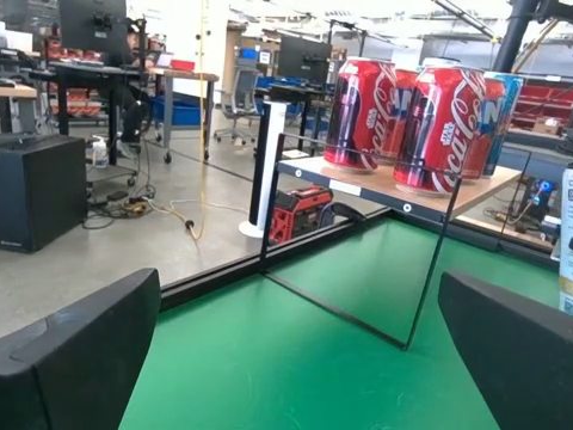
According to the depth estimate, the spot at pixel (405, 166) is 41 cm from the camera.
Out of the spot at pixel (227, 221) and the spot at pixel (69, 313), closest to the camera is the spot at pixel (69, 313).
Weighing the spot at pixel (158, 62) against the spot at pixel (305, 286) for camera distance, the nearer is the spot at pixel (305, 286).
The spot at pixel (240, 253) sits 230 cm from the camera.
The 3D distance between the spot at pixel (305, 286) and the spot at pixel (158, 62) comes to 356 cm.
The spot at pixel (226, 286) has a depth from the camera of 44 cm.
